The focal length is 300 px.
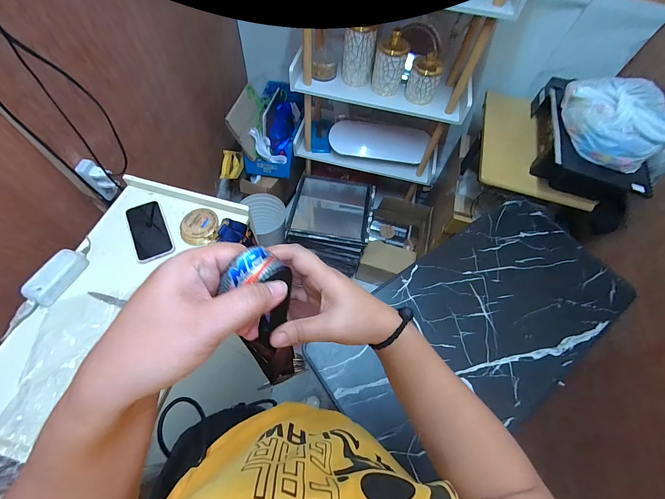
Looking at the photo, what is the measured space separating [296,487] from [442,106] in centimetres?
119.0

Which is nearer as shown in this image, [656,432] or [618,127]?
[656,432]

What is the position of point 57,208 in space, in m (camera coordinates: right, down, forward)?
(-0.665, -0.100, 0.732)

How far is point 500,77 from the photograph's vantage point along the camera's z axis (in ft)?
4.055

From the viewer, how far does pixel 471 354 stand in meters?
0.682

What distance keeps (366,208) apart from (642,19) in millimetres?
1128

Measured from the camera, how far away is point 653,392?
2.264ft

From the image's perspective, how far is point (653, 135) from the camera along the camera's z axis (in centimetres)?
76.3

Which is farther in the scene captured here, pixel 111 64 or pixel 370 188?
pixel 370 188

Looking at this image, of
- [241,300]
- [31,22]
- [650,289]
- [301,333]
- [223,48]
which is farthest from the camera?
[223,48]

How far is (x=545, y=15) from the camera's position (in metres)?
1.071

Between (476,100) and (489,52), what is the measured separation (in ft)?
0.594

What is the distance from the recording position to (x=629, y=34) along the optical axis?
106.6 centimetres

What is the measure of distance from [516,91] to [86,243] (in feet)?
5.128

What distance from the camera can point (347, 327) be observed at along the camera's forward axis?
0.900 feet

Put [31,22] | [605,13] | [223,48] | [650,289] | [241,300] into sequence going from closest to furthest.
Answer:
[241,300] → [31,22] → [650,289] → [605,13] → [223,48]

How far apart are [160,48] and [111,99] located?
0.276 metres

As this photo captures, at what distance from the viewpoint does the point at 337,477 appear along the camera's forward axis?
0.240 m

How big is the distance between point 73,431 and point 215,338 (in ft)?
0.282

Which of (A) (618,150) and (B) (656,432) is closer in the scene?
(B) (656,432)

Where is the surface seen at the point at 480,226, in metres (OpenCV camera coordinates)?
(0.420, -0.065, 0.858)

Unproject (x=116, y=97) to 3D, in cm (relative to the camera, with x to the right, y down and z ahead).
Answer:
(-56.9, -40.2, 79.7)

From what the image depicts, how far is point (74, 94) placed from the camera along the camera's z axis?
0.664m
